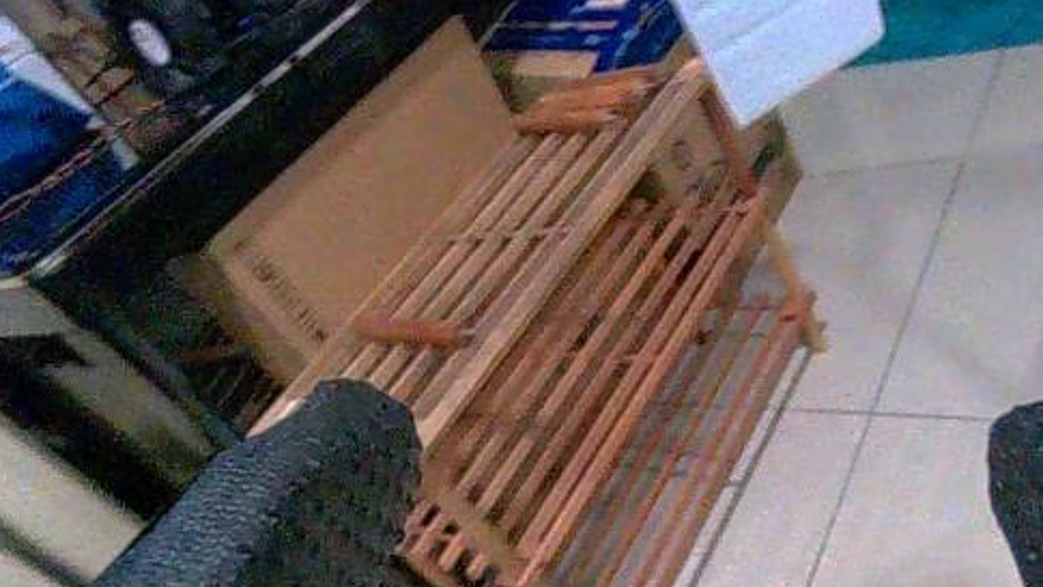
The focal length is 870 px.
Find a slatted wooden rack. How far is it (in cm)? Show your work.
Location: (577, 353)
Edge pixels: (433, 584), (763, 204)
Size in the image = √((763 − 433)² + (584 − 204)²) = 503 px
Physical size ≈ 59.8 cm
Depth = focal length × physical size / size in the image = 870 × 59.8 / 503 = 103.4 cm
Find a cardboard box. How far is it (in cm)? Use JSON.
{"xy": [291, 267], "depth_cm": 94.5}
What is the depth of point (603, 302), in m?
1.120
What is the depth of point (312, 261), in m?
0.965
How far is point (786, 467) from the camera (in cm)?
109.7
